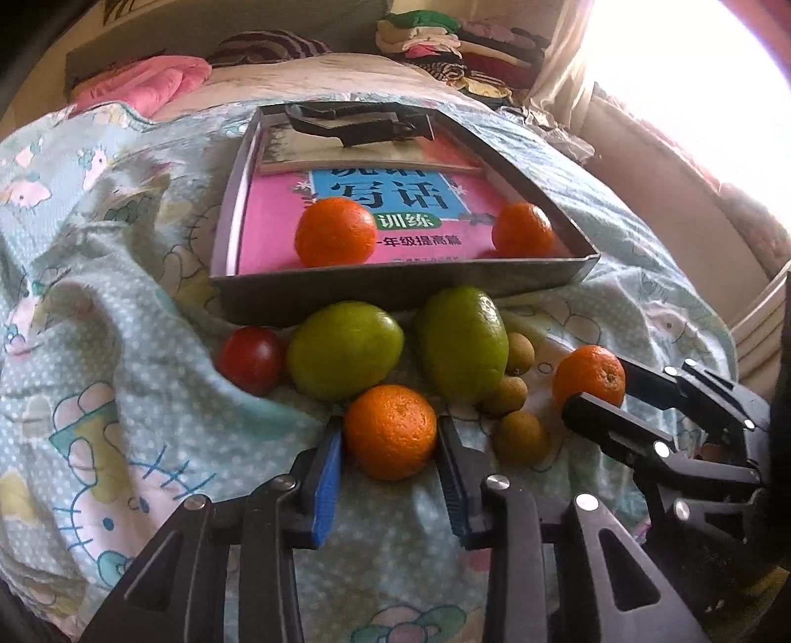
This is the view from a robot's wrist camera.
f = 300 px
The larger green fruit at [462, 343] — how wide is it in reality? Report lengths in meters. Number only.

0.043

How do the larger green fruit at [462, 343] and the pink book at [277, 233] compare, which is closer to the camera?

larger green fruit

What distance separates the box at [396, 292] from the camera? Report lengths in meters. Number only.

0.137

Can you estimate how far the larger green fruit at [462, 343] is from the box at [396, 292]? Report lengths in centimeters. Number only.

3.8

